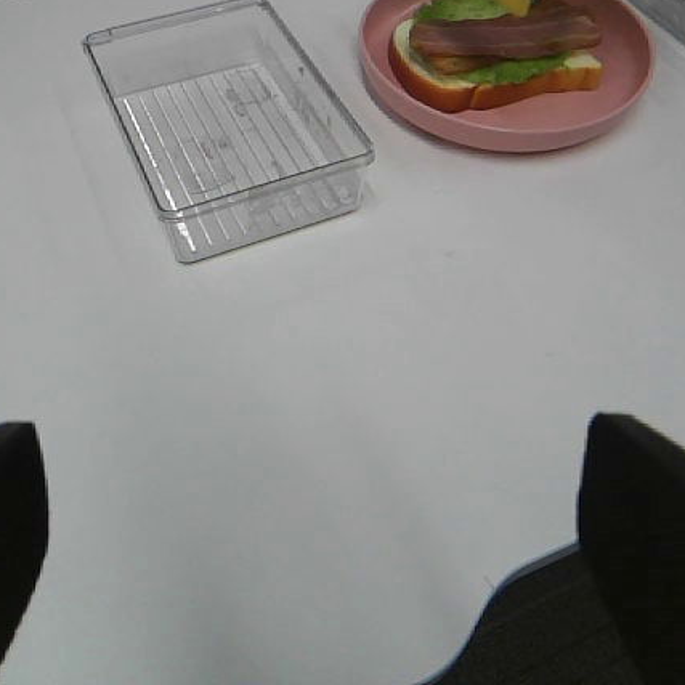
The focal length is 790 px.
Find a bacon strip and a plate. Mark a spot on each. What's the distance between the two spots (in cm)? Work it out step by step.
Bacon strip: at (555, 28), depth: about 56.8 cm
Plate: at (547, 122), depth: about 55.0 cm
Offset in the image plane: about 7.1 cm
Depth offset = 56.8 - 55.0 = 1.8 cm
Total distance = sqrt(offset in the image plane^2 + depth offset^2) = sqrt(7.1^2 + 1.8^2) = 7.3 cm
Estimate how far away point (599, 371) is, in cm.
42.2
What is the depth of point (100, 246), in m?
0.48
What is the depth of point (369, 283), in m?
0.46
